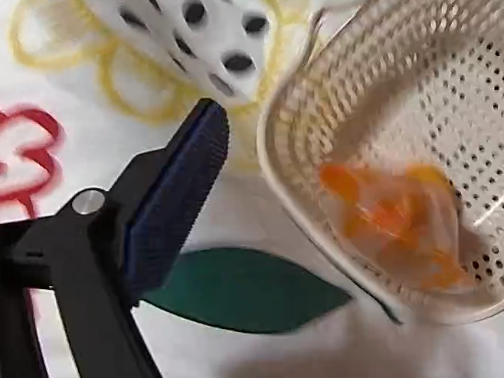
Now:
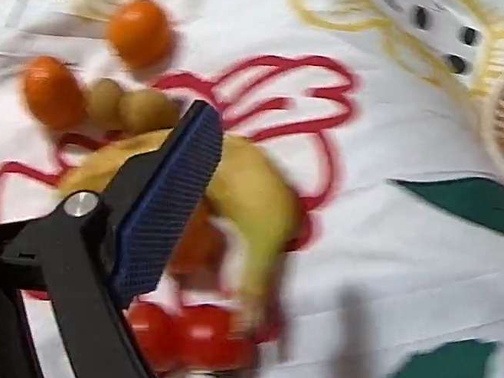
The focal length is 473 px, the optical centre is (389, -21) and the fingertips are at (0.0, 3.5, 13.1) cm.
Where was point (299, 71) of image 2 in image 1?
[12, 127]
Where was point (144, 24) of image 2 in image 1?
out of view
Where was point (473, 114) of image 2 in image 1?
[238, 139]
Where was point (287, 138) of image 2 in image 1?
[6, 208]
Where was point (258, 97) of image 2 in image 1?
out of view
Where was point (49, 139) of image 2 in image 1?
out of view
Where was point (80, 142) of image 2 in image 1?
out of view
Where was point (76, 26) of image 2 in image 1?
out of view
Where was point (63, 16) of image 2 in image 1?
out of view
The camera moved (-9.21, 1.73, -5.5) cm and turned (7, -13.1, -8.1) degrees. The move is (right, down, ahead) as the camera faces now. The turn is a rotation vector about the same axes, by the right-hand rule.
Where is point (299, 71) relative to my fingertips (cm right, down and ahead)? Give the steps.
Match in image 1: (12, 127)
Lens distortion: too large to triangulate
Depth by eye: about 23.2 cm
Right of the camera = (x - centre x) * depth / focal length = (299 - 389) * 23.2 / 473 = -4.4 cm
Down from the camera = (y - centre y) * depth / focal length = (71 - (-21)) * 23.2 / 473 = 4.5 cm
From the fingertips = (right, down, depth) - fingertips = (-4.4, 4.5, 23.2) - (0.0, 3.5, 13.1) = (-4.4, 1.0, 10.1) cm
Between the fingers? no
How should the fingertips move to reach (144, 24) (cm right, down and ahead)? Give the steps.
Match in image 1: out of view, so can't triangulate
Depth by eye: about 24.3 cm
Right of the camera: about -14.0 cm
Down from the camera: about 2.6 cm
From the fingertips = (right, down, depth) - fingertips = (-14.0, 2.6, 24.3) - (0.0, 3.5, 13.1) = (-14.0, -0.9, 11.2) cm
Between the fingers? no
